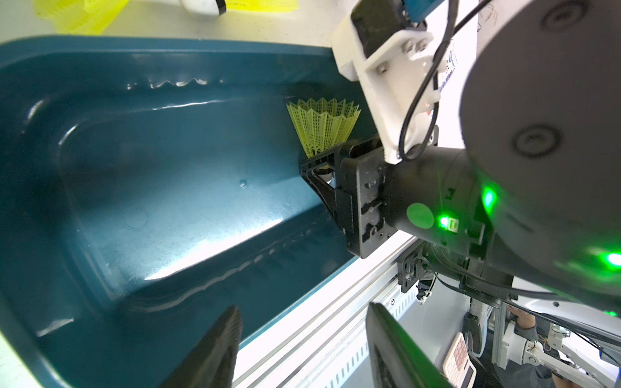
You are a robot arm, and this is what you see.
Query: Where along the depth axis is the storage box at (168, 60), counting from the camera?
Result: about 105 mm
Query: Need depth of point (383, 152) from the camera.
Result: about 144 mm
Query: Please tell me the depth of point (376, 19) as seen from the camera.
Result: about 121 mm
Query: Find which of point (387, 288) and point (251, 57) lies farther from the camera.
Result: point (387, 288)
